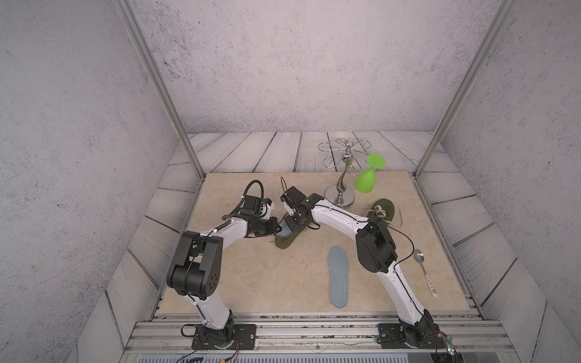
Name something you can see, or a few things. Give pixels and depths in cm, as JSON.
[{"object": "hanging green plastic wine glass", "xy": [365, 180], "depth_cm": 96.6}, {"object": "aluminium rail base", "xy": [302, 332], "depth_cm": 76.1}, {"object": "silver metal glass stand", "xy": [343, 152], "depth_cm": 92.4}, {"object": "metal spoon", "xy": [433, 292], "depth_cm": 82.8}]
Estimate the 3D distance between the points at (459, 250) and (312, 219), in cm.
69.6
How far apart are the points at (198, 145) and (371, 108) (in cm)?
83.4
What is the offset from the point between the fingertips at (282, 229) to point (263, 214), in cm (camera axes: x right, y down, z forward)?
-6.4, -7.3, -9.6
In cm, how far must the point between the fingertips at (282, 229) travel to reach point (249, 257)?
17.4
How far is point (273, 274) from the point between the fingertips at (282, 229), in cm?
17.8
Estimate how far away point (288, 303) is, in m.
0.818
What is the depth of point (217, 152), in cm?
116.9
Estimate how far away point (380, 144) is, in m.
1.138
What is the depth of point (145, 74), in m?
0.830
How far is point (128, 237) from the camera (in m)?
0.734
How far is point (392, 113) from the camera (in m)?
1.010
